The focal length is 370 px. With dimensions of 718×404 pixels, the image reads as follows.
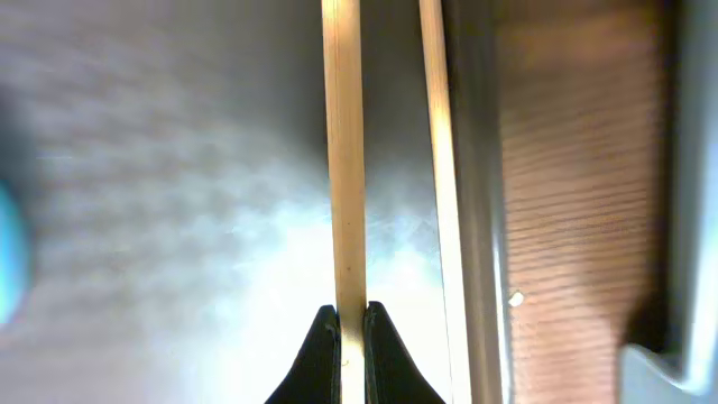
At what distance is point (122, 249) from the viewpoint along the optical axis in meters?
0.157

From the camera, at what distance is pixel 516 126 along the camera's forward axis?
0.464 feet

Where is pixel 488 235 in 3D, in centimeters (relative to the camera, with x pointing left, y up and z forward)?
(-5.4, -1.4, 14.7)

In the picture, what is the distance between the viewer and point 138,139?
14.6 centimetres

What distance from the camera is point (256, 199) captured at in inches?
5.90

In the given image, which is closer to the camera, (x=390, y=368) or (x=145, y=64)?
(x=390, y=368)

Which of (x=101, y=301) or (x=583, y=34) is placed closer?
(x=583, y=34)

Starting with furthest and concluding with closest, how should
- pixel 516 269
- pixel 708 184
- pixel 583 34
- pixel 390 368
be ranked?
pixel 516 269, pixel 583 34, pixel 708 184, pixel 390 368

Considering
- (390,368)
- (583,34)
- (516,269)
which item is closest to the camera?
(390,368)

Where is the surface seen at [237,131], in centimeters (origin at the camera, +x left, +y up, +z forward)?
(4.7, 2.7, 14.4)

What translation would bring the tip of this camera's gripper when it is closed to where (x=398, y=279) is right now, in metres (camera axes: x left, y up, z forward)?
(-0.019, 0.001, 0.061)

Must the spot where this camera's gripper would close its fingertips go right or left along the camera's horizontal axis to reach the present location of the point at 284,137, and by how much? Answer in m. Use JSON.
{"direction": "left", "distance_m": 0.028}

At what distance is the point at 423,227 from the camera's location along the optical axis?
0.150 m

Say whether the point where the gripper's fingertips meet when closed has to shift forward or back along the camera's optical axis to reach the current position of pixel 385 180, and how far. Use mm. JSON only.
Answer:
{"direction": "forward", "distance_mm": 51}

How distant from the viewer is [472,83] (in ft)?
0.441

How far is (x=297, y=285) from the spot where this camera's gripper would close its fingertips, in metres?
0.068

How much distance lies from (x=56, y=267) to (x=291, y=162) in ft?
0.386

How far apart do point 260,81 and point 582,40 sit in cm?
12.1

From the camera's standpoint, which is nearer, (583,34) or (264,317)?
(583,34)

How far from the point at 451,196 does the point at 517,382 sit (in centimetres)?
9.7

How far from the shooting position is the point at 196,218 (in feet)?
0.501

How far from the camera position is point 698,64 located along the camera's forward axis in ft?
0.406

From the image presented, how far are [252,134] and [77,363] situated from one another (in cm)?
14.2

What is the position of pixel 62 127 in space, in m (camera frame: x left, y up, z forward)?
(0.119, 0.030, 0.146)

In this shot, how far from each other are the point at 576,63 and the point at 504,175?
0.048 metres

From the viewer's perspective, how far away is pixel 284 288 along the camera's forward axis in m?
0.159
